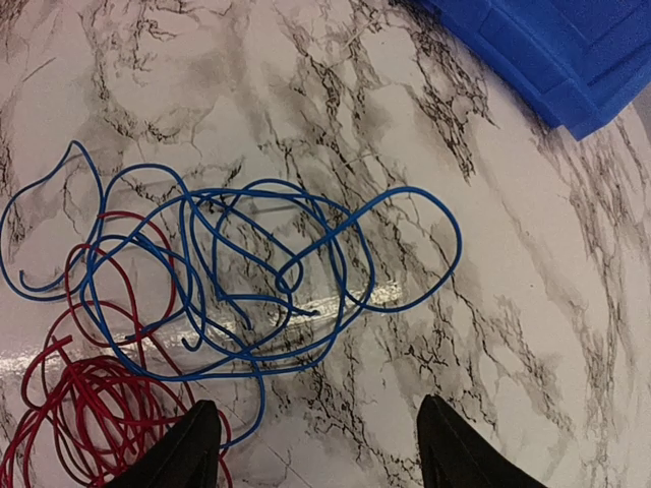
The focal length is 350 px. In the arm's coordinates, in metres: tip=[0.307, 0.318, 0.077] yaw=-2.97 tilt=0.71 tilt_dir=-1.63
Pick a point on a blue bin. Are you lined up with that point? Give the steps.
Blue bin: at (575, 56)
Spot straight below the gripper: (293, 383)
Gap right in the picture ≈ 0.290 m
Gap up in the picture ≈ 0.276 m
Picture right, in the arm's axes = (cos(yaw), sin(yaw)) = (cos(-2.97), sin(-2.97)) = (-0.985, -0.171)
Picture up, in the arm's axes = (-sin(yaw), cos(yaw)) = (0.171, -0.985)
Move = gap right × picture right + gap up × picture up = 0.290 × (-0.985, -0.171) + 0.276 × (0.171, -0.985) = (-0.238, -0.321) m
Goal = tip + move = (0.307, 0.318) + (-0.238, -0.321) = (0.069, -0.003) m
Distance to move = √((-0.238)² + (-0.321)²) = 0.400 m
Lined up (within 0.02 m)? 0.400 ≥ 0.02, so no
